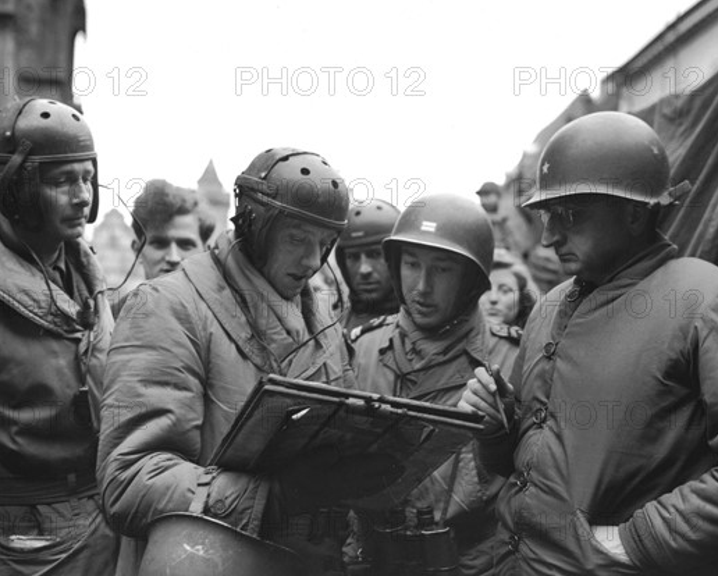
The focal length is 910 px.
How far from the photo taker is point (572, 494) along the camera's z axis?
3.06 m

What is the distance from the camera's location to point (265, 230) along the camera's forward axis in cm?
330

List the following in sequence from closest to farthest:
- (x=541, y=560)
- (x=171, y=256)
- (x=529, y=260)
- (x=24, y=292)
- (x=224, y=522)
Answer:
(x=224, y=522)
(x=541, y=560)
(x=24, y=292)
(x=171, y=256)
(x=529, y=260)

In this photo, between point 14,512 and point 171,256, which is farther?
point 171,256

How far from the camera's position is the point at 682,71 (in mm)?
7548

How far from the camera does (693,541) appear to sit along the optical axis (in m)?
2.79

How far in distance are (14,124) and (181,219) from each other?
207cm

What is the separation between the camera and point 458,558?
3.95m

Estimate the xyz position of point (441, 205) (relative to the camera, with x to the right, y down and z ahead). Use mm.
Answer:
(440, -440, 4830)

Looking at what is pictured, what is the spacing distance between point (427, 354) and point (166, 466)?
187cm

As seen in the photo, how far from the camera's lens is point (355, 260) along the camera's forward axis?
6.01 metres

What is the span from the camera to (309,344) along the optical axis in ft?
11.0

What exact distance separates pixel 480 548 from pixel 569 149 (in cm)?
183

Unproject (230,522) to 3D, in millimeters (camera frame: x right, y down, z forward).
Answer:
(-372, 678, 2637)

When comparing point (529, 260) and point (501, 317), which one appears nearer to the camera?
point (501, 317)

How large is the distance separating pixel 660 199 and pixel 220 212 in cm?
1212

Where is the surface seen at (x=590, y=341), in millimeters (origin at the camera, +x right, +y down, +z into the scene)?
(827, 191, 3233)

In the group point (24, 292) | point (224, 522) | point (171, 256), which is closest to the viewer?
point (224, 522)

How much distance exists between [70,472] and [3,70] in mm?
15259

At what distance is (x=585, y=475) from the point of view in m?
3.05

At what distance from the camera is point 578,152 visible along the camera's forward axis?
3432 millimetres

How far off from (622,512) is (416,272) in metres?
1.92

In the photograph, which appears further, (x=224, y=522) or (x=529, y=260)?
(x=529, y=260)
